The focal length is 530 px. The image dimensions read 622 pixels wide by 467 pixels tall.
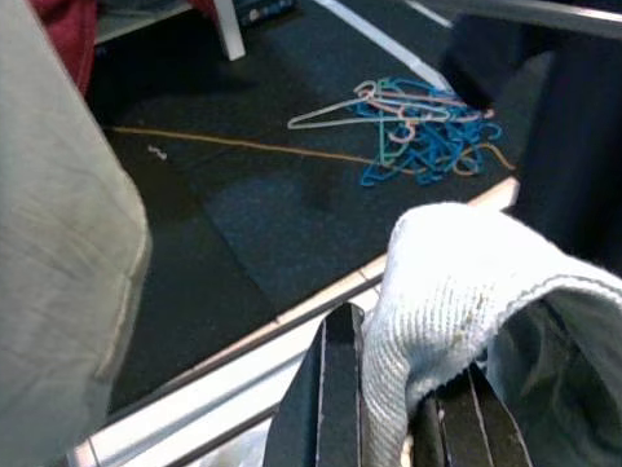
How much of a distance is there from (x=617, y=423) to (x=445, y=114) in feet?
4.20

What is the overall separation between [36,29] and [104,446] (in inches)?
30.63

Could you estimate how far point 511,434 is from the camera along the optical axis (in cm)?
6.8

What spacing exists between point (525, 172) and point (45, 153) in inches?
17.20

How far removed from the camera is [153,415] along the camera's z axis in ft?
2.91

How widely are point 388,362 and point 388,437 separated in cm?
1.0

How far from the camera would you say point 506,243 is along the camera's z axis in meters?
0.07

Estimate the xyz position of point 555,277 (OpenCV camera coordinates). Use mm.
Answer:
(32, 6, 66)

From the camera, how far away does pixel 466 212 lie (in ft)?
0.27

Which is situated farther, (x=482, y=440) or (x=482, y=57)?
(x=482, y=57)

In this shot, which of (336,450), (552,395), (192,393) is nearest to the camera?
(336,450)

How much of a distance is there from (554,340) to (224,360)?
0.77 meters

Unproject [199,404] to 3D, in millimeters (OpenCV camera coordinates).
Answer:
(-185, 285, 890)

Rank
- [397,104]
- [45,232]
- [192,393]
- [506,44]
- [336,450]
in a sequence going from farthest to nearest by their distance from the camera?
[397,104] > [192,393] > [506,44] > [45,232] > [336,450]

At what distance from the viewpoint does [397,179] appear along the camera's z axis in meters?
1.18

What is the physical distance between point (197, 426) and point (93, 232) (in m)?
0.65

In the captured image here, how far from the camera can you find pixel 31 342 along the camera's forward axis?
26.7 centimetres

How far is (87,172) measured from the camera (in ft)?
0.94

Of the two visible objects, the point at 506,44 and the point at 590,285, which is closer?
the point at 590,285

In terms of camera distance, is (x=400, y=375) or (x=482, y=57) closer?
(x=400, y=375)

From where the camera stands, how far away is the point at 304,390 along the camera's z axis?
75mm

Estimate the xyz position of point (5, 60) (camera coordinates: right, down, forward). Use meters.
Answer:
(-0.131, -0.075, 0.238)

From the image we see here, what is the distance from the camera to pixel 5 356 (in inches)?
10.00
